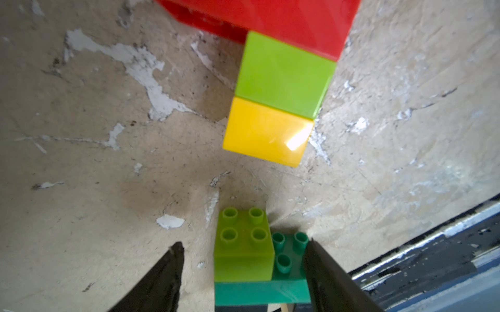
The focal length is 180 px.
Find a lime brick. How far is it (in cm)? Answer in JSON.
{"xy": [243, 259], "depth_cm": 9.0}
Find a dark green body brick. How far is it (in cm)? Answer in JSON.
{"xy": [289, 251], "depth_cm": 11.2}
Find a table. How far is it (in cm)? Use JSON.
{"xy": [81, 135], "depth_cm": 9.5}
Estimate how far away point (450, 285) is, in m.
0.156
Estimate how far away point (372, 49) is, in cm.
8.8
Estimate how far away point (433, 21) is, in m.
0.085
